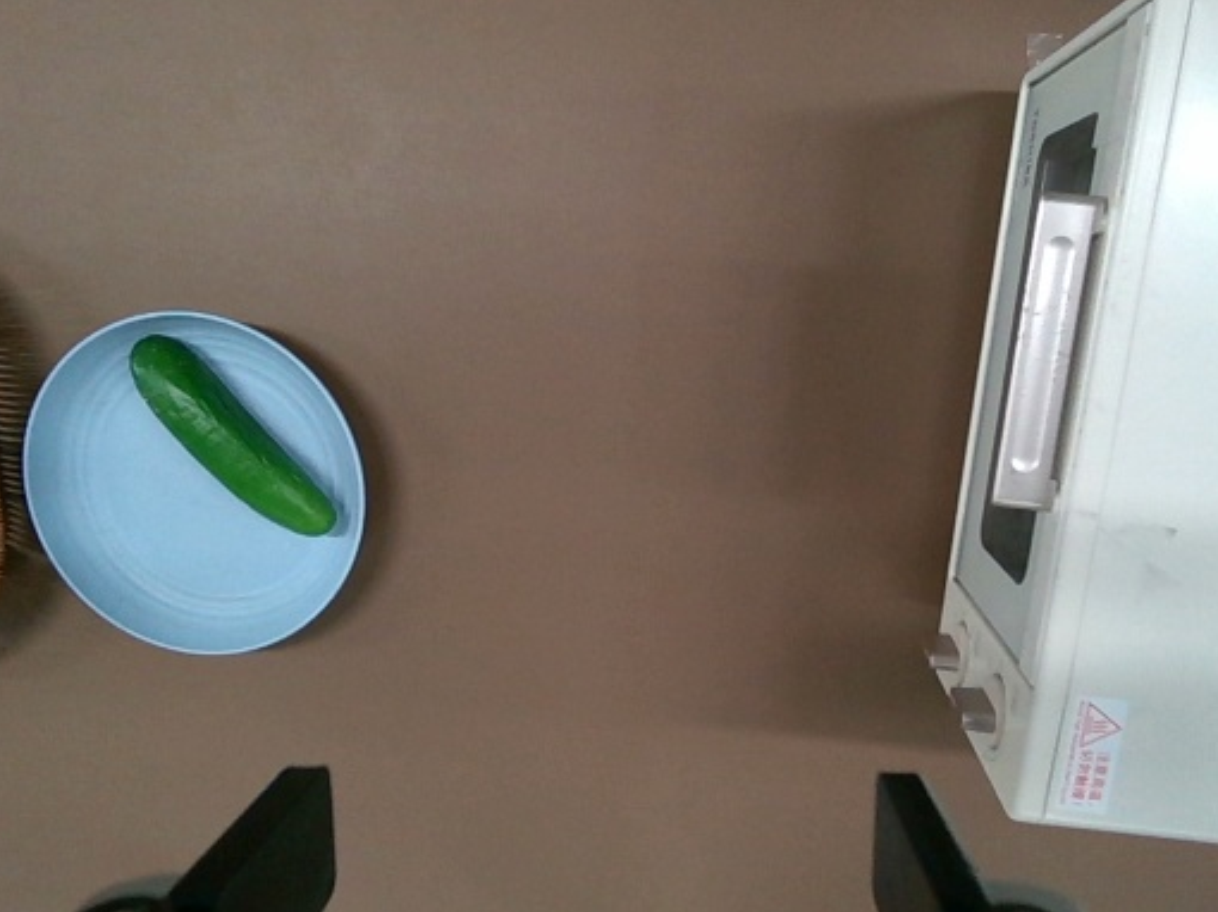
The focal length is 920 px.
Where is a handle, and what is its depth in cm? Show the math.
Location: (1068, 218)
Edges: (1017, 506), (1072, 196)
Apparent size = √((1072 − 1017)² + (506 − 196)²) = 315 px
True size ≈ 13.2 cm
Distance from the camera = focal length × true size ÷ apparent size = 920 × 13.2 ÷ 315 = 38.6 cm
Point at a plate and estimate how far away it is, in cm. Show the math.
Location: (151, 540)
Edges: (194, 313), (194, 652)
Apparent size = 652 − 313 = 339 px
True size ≈ 22.7 cm
Distance from the camera = focal length × true size ÷ apparent size = 920 × 22.7 ÷ 339 = 61.6 cm
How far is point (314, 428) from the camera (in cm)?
59.7
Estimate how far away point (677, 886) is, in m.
0.657
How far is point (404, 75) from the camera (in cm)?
56.2
